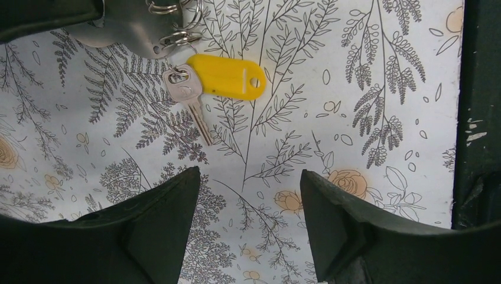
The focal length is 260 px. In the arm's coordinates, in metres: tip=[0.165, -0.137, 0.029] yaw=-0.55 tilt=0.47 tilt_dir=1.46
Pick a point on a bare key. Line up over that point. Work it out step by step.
Bare key: at (185, 90)
Spot straight below the gripper: (255, 158)
Error right in the image: about -0.043 m
Error up in the image: about 0.044 m
Image right, in the arm's axes = (cos(yaw), sin(yaw)) = (cos(-0.55), sin(-0.55)) = (0.853, -0.523)
Image up, in the arm's axes = (-sin(yaw), cos(yaw)) = (0.523, 0.853)
Move = error right * image right + error up * image up = -0.043 * (0.853, -0.523) + 0.044 * (0.523, 0.853) = (-0.014, 0.060) m
Goal = tip + move = (0.165, -0.137) + (-0.014, 0.060) = (0.151, -0.077) m
Distance to move = sqrt((-0.014)^2 + 0.060^2) = 0.062 m
Lined up before moving (within 0.02 m)? 0.062 >= 0.02, so no
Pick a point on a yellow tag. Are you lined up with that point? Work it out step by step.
Yellow tag: at (230, 77)
Spot straight below the gripper: (255, 158)
Error right in the image: about -0.013 m
Error up in the image: about 0.054 m
Image right, in the arm's axes = (cos(yaw), sin(yaw)) = (cos(-0.55), sin(-0.55)) = (0.853, -0.523)
Image up, in the arm's axes = (-sin(yaw), cos(yaw)) = (0.523, 0.853)
Move = error right * image right + error up * image up = -0.013 * (0.853, -0.523) + 0.054 * (0.523, 0.853) = (0.017, 0.053) m
Goal = tip + move = (0.165, -0.137) + (0.017, 0.053) = (0.182, -0.084) m
Distance to move = sqrt(0.017^2 + 0.053^2) = 0.056 m
Lined up (within 0.02 m)? 0.056 >= 0.02, so no
